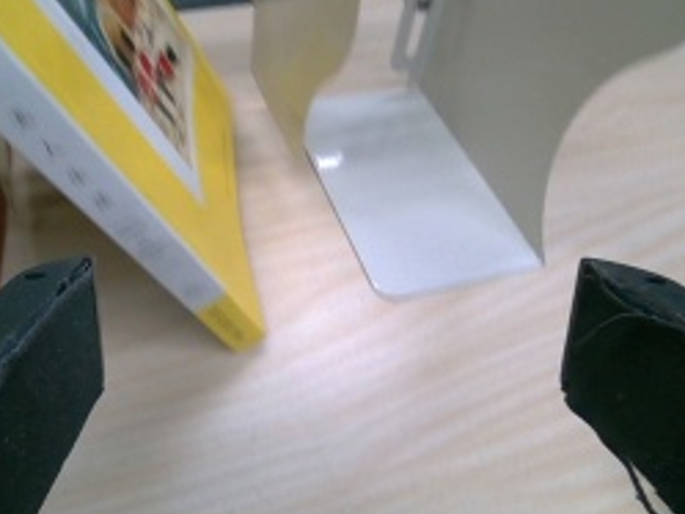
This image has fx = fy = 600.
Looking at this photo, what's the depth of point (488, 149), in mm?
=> 311 mm
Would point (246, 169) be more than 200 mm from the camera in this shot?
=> Yes
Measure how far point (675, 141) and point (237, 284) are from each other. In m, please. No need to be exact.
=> 0.29 m
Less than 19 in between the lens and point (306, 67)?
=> Yes
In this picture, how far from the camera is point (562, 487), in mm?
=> 226 mm
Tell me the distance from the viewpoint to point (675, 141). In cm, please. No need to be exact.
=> 37 cm
